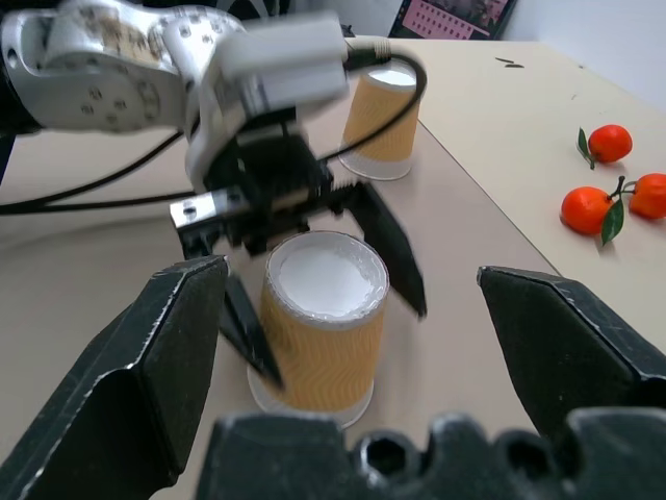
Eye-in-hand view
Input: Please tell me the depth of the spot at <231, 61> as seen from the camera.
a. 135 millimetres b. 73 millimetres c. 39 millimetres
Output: a
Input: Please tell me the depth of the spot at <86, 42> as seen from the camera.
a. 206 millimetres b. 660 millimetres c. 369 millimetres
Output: a
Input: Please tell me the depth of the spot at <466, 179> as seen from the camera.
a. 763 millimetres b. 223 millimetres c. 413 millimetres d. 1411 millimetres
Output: c
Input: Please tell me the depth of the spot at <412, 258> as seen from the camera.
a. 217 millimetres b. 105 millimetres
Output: a
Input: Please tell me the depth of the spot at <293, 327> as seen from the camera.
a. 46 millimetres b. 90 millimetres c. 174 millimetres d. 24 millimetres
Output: c
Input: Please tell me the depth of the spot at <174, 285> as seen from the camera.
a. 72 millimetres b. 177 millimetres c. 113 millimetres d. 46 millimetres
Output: a
